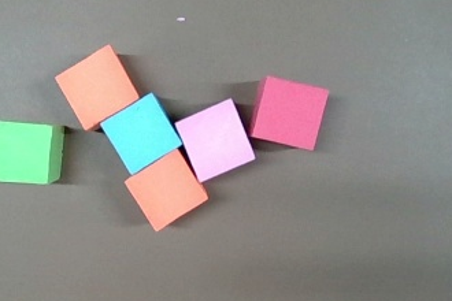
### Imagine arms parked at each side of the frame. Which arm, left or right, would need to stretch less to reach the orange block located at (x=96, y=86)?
left

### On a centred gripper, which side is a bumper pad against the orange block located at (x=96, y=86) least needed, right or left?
right

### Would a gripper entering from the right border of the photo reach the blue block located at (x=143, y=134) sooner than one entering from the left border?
no

